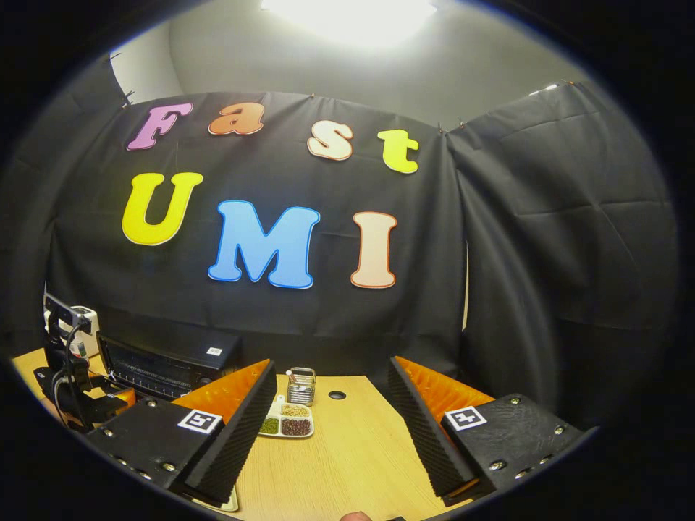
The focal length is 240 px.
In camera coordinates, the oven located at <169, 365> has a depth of 12.3 in.
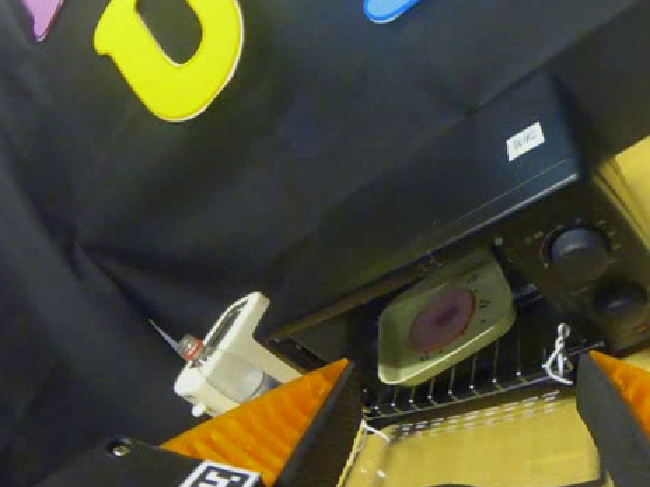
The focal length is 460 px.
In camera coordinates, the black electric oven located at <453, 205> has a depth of 12.2 in.
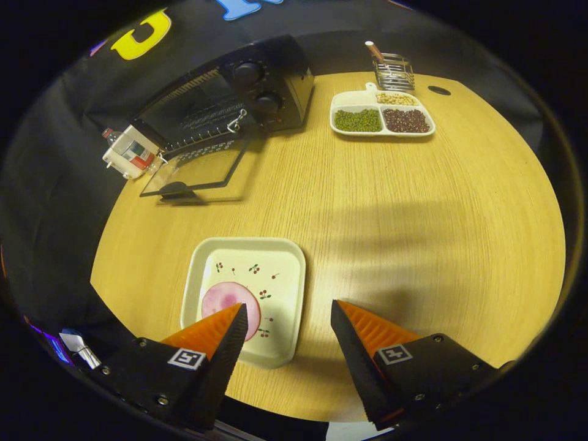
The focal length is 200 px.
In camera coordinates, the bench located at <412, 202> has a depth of 7.1 in.
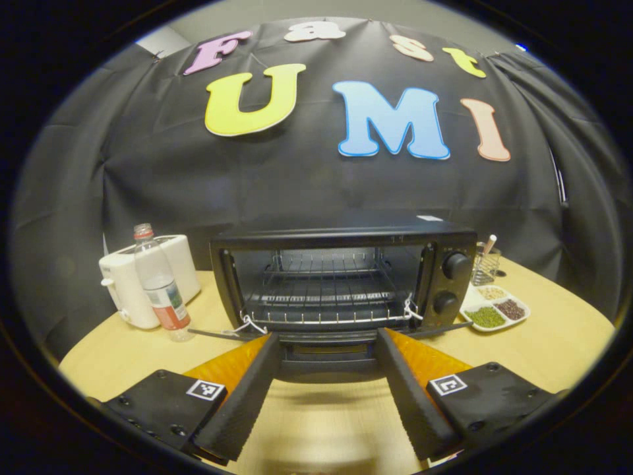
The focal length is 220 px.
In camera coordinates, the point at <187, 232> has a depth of 23.1 in.
